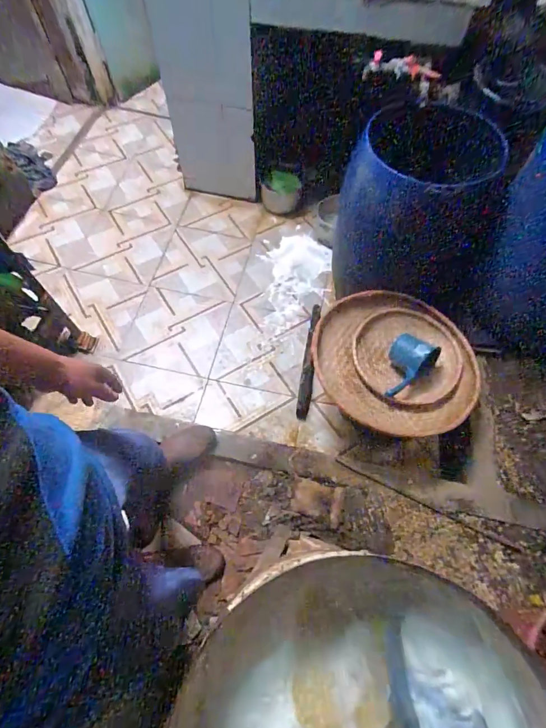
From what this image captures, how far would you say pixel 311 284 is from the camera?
1.893m

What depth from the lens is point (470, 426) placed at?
1.333m

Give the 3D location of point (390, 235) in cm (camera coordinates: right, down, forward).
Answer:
(53.8, -58.9, 175.5)

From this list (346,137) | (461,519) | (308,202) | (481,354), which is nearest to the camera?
(461,519)

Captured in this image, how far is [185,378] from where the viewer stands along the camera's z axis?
63.56 inches

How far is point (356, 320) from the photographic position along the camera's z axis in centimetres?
135.7

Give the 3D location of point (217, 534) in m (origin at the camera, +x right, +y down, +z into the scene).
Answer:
(-0.178, 0.543, 1.223)

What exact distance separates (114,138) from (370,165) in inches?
61.78

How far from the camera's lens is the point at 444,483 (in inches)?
49.92

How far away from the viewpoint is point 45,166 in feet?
6.655

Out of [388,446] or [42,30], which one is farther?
[42,30]

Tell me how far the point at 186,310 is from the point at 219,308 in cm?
15.6

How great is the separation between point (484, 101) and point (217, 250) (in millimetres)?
1237

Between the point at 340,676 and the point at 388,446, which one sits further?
the point at 388,446

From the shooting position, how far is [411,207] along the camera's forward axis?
1.639 meters

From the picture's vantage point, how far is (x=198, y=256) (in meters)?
1.963

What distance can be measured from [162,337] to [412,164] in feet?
4.199

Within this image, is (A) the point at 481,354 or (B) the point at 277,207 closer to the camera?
(A) the point at 481,354

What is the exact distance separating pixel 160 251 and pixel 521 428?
177.6 cm

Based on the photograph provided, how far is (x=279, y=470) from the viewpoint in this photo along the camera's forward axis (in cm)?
127.6

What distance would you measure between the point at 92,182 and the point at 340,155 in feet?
4.333

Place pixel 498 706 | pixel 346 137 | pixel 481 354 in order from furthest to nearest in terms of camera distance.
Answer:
pixel 346 137
pixel 481 354
pixel 498 706

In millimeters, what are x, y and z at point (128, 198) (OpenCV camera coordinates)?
(-784, -893, 2076)
